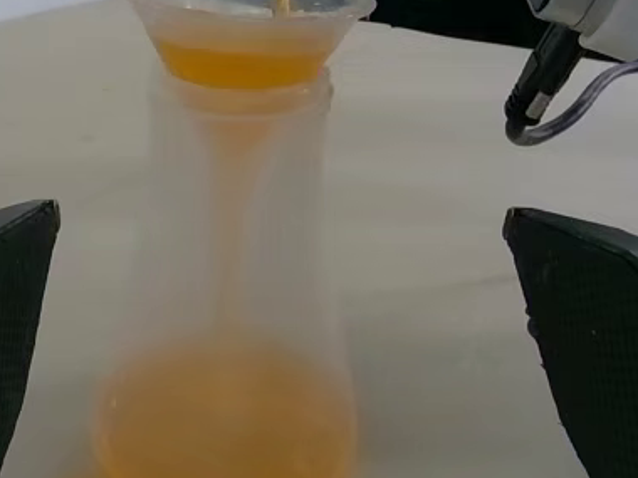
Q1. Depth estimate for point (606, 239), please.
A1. 3.4in

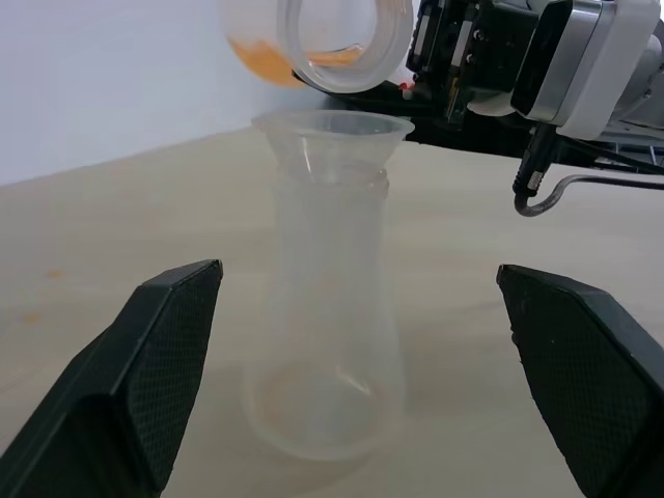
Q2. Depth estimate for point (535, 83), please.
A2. 6.6in

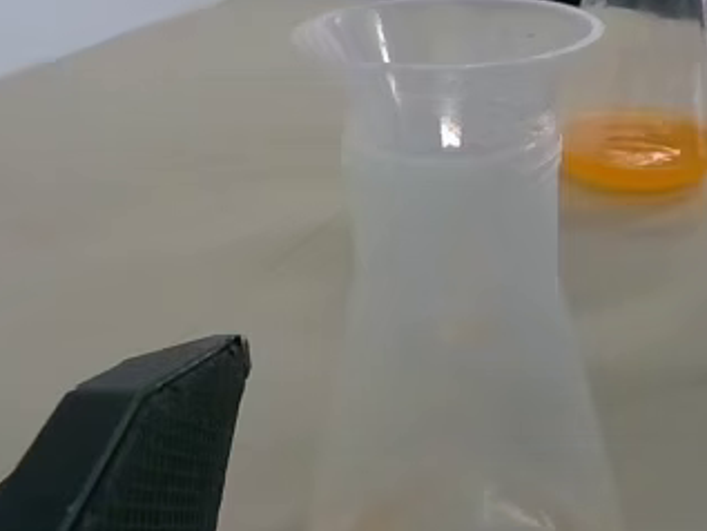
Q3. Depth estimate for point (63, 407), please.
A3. 3.1in

